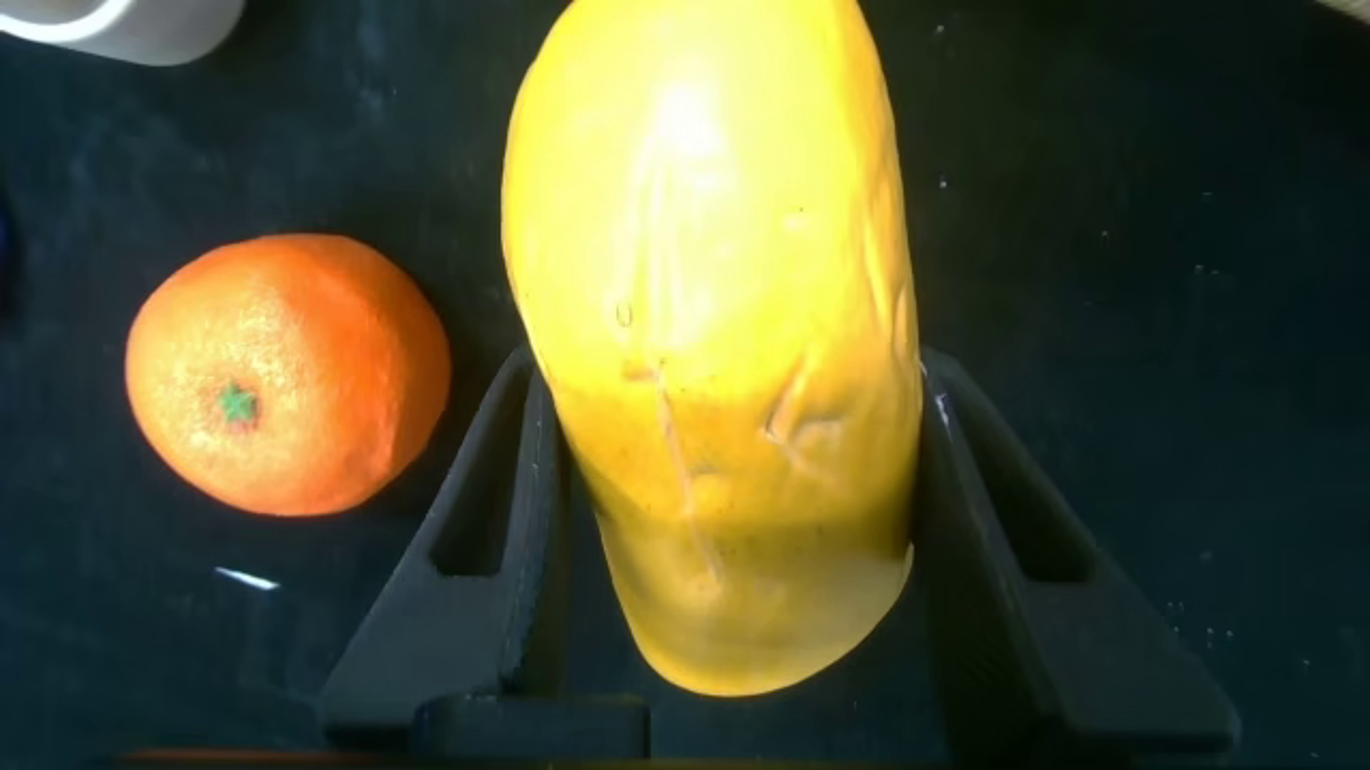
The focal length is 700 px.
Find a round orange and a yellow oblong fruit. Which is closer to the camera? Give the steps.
Round orange: pixel (287, 375), depth ≈ 15.9 cm
Yellow oblong fruit: pixel (707, 321), depth ≈ 9.0 cm
Compare the depths: 9.0 < 15.9
Answer: yellow oblong fruit
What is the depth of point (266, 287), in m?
0.16
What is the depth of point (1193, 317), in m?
0.20
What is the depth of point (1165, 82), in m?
0.18
